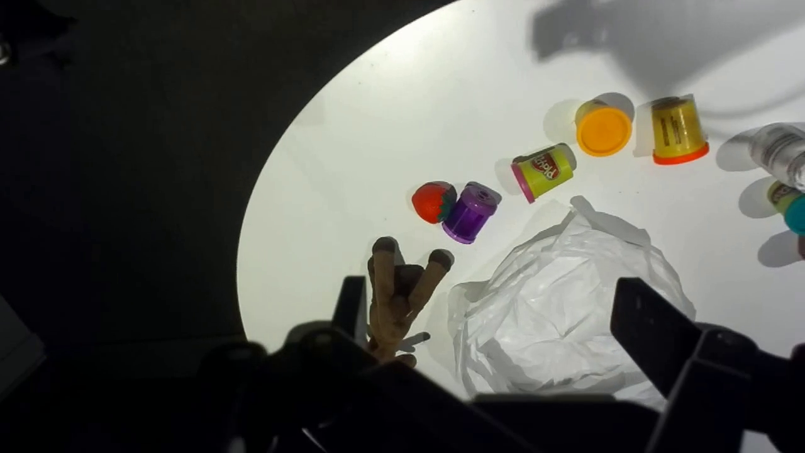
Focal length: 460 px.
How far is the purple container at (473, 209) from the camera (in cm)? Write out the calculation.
Real size: about 7.4 cm
Opposite edges: (454, 239), (487, 187)
Size in the image = sqrt((487 - 454)^2 + (239 - 187)^2) = 62 px
Depth = focal length * real size / size in the image = 460 * 7.4 / 62 = 54.9 cm
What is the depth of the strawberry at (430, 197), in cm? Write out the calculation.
Real size: about 4.8 cm
Opposite edges: (417, 189), (450, 210)
Size in the image = sqrt((450 - 417)^2 + (210 - 189)^2) = 39 px
Depth = focal length * real size / size in the image = 460 * 4.8 / 39 = 56.6 cm
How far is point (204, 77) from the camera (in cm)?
134.4
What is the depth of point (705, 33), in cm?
44.6
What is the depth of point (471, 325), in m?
0.60
